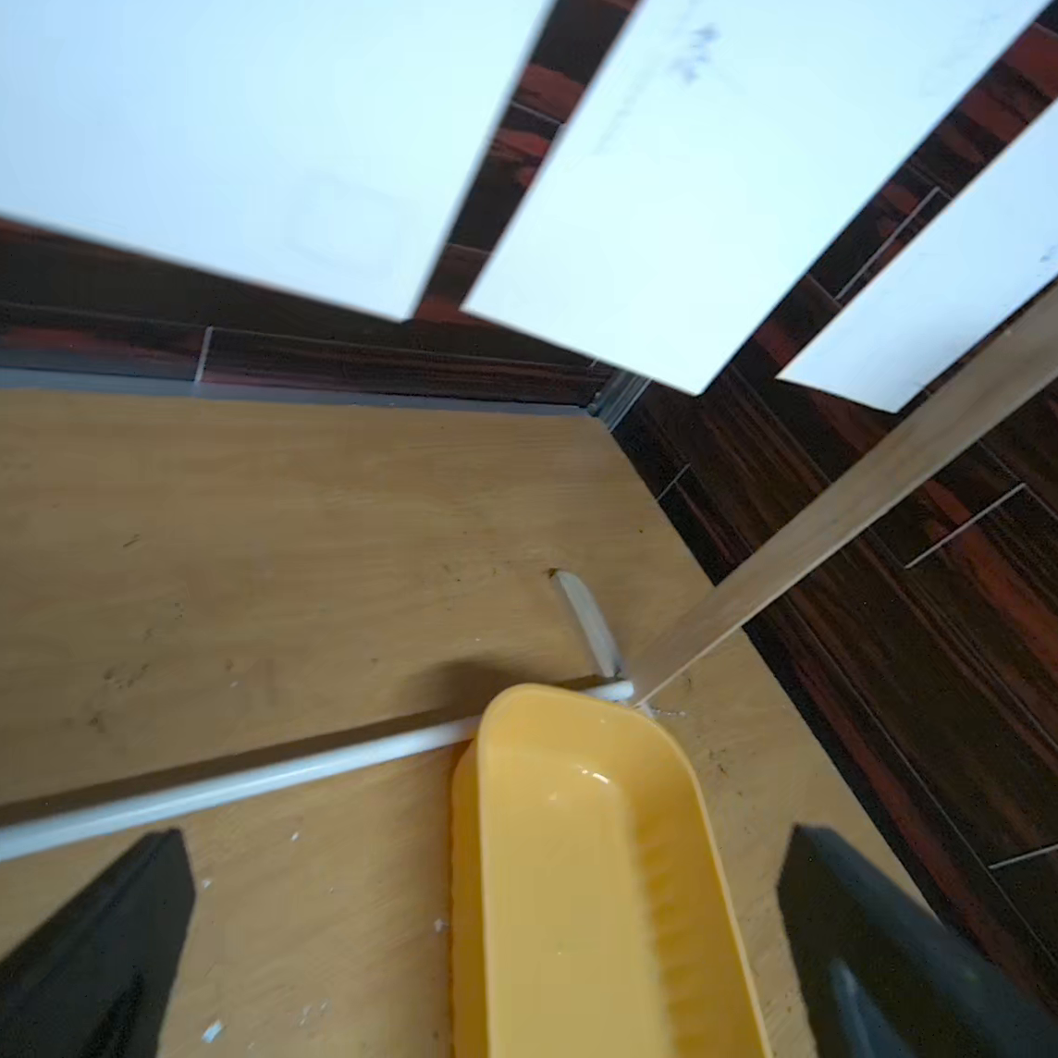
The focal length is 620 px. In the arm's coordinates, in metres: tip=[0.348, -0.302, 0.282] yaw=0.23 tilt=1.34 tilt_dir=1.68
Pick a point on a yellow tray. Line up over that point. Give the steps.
Yellow tray: at (596, 940)
Where the gripper would land: below the image
Error right in the image ≈ 0.218 m
Error up in the image ≈ 0.080 m
Image right, in the arm's axes = (cos(yaw), sin(yaw)) = (cos(0.23), sin(0.23)) = (0.974, 0.228)
Image up, in the arm's axes = (-sin(yaw), cos(yaw)) = (-0.228, 0.974)
Move = error right × image right + error up × image up = 0.218 × (0.974, 0.228) + 0.080 × (-0.228, 0.974) = (0.194, 0.128) m
New position = tip + move = (0.348, -0.302) + (0.194, 0.128) = (0.542, -0.174) m
Distance to move = √(0.194² + 0.128²) = 0.232 m
Lined up to begin with (within 0.02 m)? 0.232 ≥ 0.02, so no
